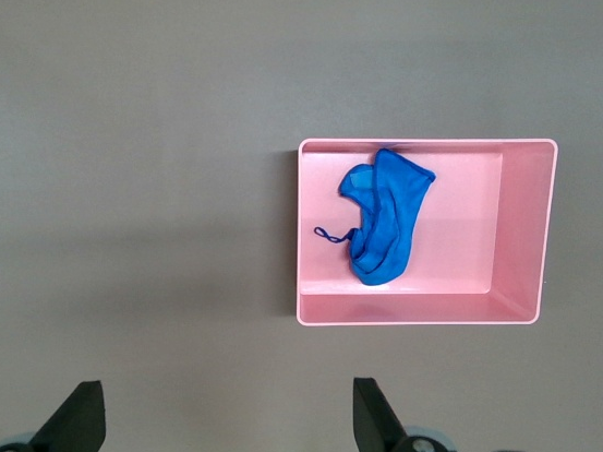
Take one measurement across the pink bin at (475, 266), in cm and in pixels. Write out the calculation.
True size ~ 33.1 cm
Opposite edges: (298, 232), (546, 232)
Apparent size = 546 - 298 = 248 px
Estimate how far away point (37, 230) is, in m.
0.640
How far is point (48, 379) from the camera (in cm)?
68.1
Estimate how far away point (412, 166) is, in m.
0.613
